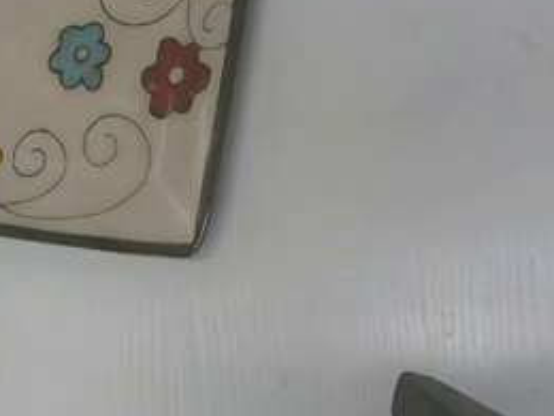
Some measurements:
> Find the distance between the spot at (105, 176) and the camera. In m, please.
0.401m
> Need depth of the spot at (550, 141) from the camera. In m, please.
0.350m
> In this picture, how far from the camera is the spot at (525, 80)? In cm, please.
35.8cm
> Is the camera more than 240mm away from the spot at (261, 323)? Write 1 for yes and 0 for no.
1
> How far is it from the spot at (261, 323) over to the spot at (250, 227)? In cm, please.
4.4cm
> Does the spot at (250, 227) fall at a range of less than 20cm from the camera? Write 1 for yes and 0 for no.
0
